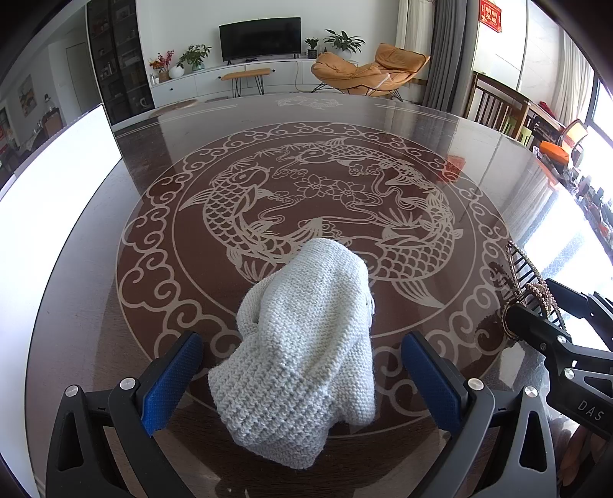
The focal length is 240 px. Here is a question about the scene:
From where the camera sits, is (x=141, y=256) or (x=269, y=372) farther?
(x=141, y=256)

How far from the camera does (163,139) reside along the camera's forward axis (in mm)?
275

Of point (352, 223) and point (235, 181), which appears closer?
point (352, 223)

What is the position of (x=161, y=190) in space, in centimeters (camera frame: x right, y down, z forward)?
(-13.4, -7.2, 19.2)

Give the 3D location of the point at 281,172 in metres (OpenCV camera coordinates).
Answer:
(-0.017, -0.082, 0.198)

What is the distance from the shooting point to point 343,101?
34.7cm

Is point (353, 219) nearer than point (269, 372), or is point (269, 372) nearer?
point (269, 372)

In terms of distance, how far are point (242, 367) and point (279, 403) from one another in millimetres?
17

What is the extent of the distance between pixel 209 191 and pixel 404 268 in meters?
0.164

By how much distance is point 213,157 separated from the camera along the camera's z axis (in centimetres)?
22.3

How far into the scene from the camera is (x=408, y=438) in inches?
3.23

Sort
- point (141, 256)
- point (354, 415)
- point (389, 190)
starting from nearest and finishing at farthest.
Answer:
point (354, 415), point (141, 256), point (389, 190)

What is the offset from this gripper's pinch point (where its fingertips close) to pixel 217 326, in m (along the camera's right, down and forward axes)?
(-0.044, -0.002, -0.013)

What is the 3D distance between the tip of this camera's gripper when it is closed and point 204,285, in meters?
0.061

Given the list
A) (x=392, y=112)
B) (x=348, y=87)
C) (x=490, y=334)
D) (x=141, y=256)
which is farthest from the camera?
(x=348, y=87)

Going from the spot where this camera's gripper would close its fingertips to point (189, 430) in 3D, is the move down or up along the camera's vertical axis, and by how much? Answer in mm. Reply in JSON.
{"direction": "down", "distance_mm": 45}

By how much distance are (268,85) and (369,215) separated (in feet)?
8.634

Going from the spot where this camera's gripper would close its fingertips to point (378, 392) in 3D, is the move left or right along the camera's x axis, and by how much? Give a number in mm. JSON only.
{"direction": "right", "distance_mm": 38}

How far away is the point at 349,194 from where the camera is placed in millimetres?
180

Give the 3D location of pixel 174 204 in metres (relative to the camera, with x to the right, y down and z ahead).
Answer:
(-0.109, -0.053, 0.178)

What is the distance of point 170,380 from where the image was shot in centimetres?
7.4

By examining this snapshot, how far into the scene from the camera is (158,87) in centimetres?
176.8

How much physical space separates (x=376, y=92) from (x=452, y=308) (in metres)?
1.759

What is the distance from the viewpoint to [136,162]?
0.239 m

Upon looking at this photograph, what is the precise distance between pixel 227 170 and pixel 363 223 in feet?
0.448

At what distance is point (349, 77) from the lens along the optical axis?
3.829 ft

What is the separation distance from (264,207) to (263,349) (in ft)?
0.409
